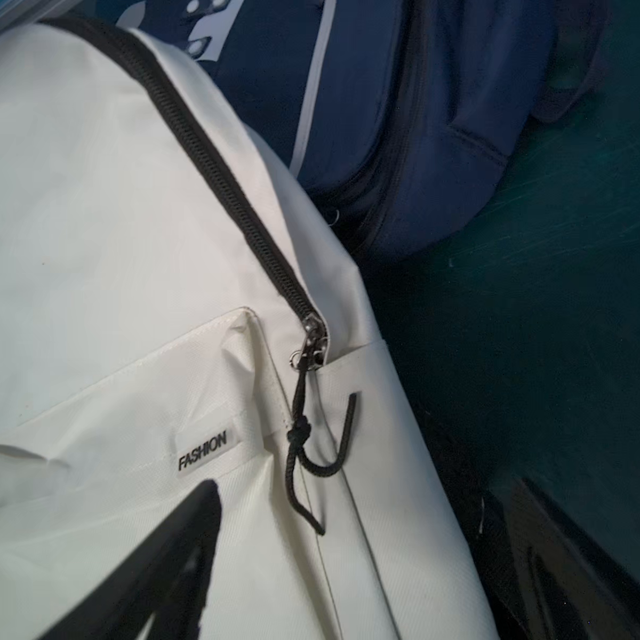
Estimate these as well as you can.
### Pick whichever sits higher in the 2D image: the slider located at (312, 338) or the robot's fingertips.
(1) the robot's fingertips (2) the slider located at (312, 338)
(2)

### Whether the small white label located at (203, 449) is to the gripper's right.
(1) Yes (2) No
(2)

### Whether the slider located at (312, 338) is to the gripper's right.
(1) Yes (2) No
(2)

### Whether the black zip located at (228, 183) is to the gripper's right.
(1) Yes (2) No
(2)

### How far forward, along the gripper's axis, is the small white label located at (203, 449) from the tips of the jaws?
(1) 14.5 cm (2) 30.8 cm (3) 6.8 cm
(3)

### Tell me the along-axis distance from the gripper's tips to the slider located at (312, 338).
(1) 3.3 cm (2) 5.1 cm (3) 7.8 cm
(3)

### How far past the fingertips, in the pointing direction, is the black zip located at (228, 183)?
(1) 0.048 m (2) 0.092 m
(2)

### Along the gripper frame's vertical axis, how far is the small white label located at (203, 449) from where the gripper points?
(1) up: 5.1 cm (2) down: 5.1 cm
(2)

